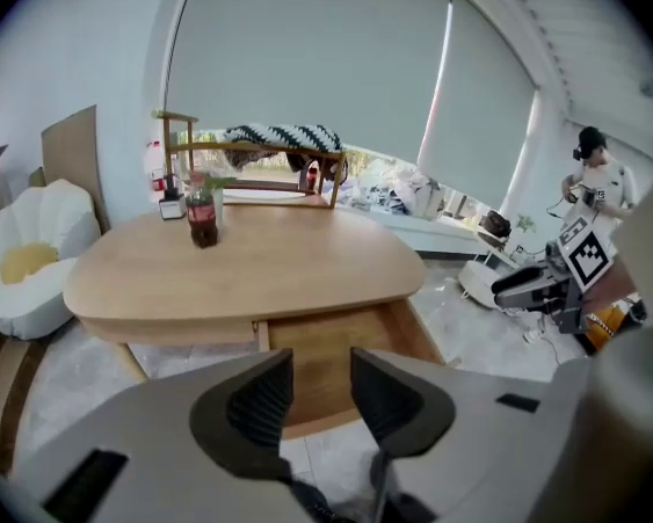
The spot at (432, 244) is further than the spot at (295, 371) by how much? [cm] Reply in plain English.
The spot at (432, 244) is more remote from the camera than the spot at (295, 371) by 116.8 centimeters.
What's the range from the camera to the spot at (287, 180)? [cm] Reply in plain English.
The spot at (287, 180) sits 116.2 centimeters from the camera.
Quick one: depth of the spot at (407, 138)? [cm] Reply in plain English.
The spot at (407, 138) lies at roughly 105.3 centimeters from the camera.
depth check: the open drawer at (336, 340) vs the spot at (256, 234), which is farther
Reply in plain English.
As for the open drawer at (336, 340) and the spot at (256, 234), the farther away is the spot at (256, 234).
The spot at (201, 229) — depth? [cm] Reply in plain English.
Relative to the camera, the spot at (201, 229) sits at a depth of 32.9 centimeters.
